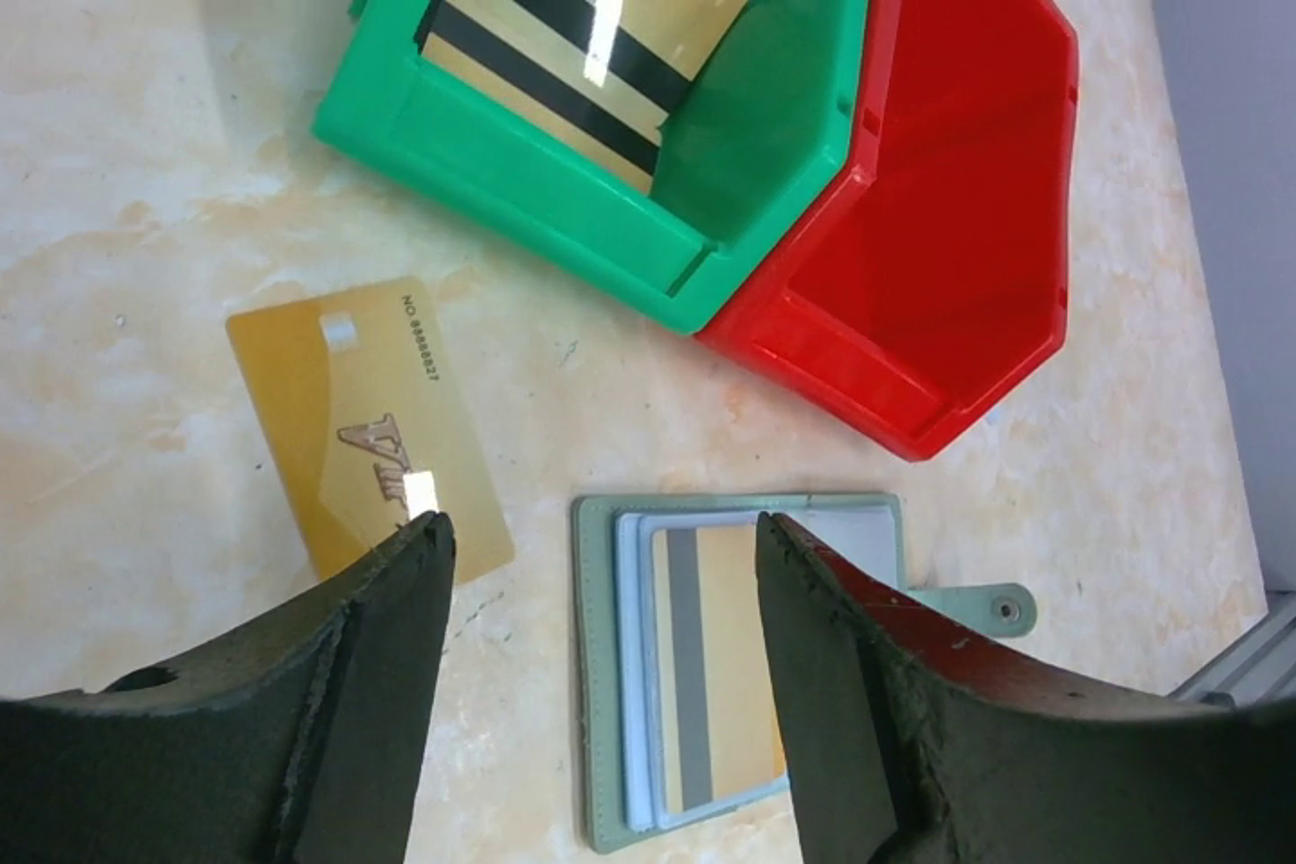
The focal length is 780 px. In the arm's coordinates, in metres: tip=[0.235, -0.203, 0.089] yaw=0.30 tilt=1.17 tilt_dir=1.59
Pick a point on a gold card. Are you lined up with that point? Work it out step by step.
Gold card: pixel (350, 373)
Where the gripper would land if lowered straight down: (443, 552)
Error right in the image ≈ -0.030 m
Error up in the image ≈ 0.045 m
Image right, in the arm's axes = (cos(yaw), sin(yaw)) = (cos(0.30), sin(0.30)) = (0.955, 0.296)
Image up, in the arm's axes = (-sin(yaw), cos(yaw)) = (-0.296, 0.955)
Move = error right × image right + error up × image up = -0.030 × (0.955, 0.296) + 0.045 × (-0.296, 0.955) = (-0.042, 0.034) m
New position = tip + move = (0.235, -0.203) + (-0.042, 0.034) = (0.193, -0.169) m
Distance to move = √((-0.042)² + 0.034²) = 0.054 m
Lined up (within 0.02 m)? 0.054 ≥ 0.02, so no
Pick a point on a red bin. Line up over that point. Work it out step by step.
Red bin: pixel (895, 314)
Where the gripper would land if lowered straight down: (443, 552)
Error right in the image ≈ 0.180 m
Error up in the image ≈ 0.100 m
Image right, in the arm's axes = (cos(yaw), sin(yaw)) = (cos(0.30), sin(0.30)) = (0.955, 0.296)
Image up, in the arm's axes = (-sin(yaw), cos(yaw)) = (-0.296, 0.955)
Move = error right × image right + error up × image up = 0.180 × (0.955, 0.296) + 0.100 × (-0.296, 0.955) = (0.142, 0.149) m
New position = tip + move = (0.235, -0.203) + (0.142, 0.149) = (0.377, -0.054) m
Distance to move = √(0.142² + 0.149²) = 0.206 m
Lined up before moving (within 0.02 m)? 0.206 ≥ 0.02, so no
